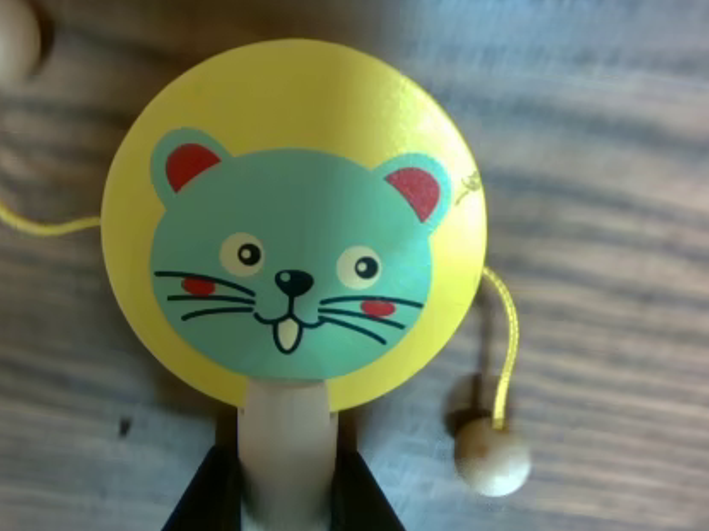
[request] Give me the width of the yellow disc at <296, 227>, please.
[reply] Looks like 4.6cm.
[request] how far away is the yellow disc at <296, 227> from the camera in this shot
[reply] Looks like 6.6cm.
